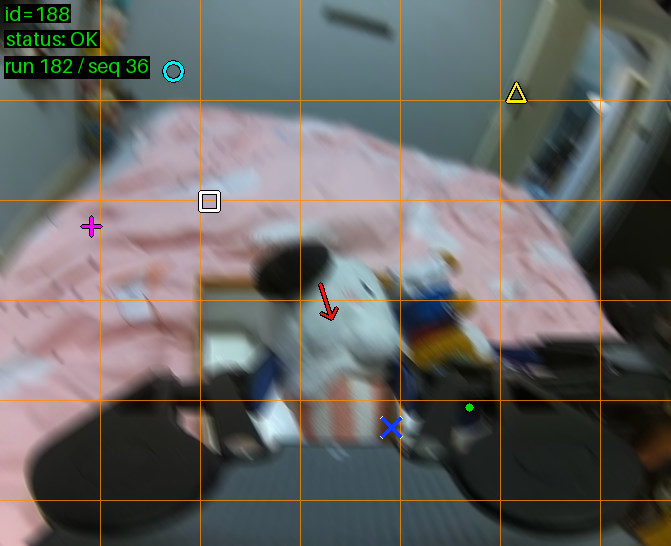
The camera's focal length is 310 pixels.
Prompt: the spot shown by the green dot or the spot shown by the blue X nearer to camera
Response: The spot shown by the green dot.

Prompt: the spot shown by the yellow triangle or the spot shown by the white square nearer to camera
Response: The spot shown by the white square.

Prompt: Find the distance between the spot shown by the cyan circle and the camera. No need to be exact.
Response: ~1.34 metres.

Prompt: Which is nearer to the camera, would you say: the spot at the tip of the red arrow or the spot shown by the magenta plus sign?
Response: The spot at the tip of the red arrow.

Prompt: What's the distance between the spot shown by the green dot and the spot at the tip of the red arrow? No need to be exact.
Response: ~0.06 metres.

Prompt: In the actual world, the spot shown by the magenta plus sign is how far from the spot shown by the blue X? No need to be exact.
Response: ~0.51 metres.

